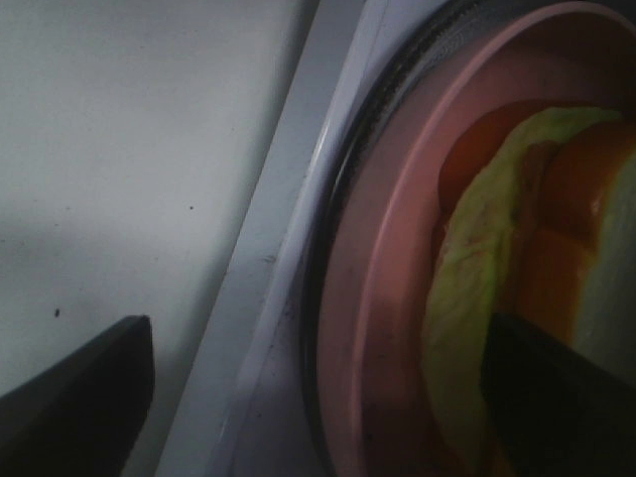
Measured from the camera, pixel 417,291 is 6.8in away.
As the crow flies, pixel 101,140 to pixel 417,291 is 4.6in.
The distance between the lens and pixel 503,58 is 6.8in.
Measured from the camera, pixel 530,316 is 6.5in away.
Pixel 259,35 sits 7.3in from the camera.
